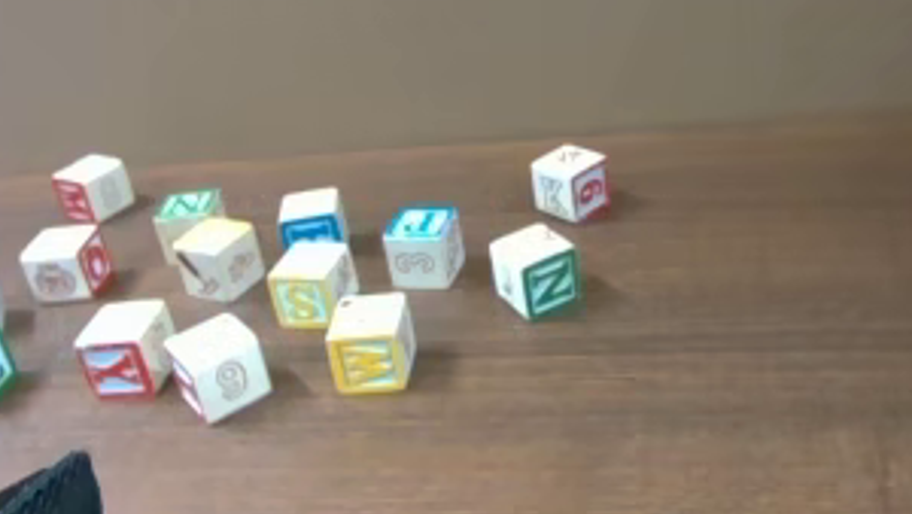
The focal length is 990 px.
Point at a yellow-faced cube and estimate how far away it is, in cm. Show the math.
Pixel: (375, 342)
Edges: (366, 295), (375, 392)
Apparent span = sqrt((375 - 366)**2 + (392 - 295)**2) = 97 px
Actual span ~ 4.1 cm
Distance = focal length * actual span / apparent span = 990 * 4.1 / 97 = 41.8 cm
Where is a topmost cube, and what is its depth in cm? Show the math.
Pixel: (570, 171)
Edges: (533, 182), (609, 182)
Apparent span = 609 - 533 = 76 px
Actual span ~ 4.1 cm
Distance = focal length * actual span / apparent span = 990 * 4.1 / 76 = 53.4 cm
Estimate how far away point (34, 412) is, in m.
0.433
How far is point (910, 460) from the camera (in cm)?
35.2
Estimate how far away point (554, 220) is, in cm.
54.2
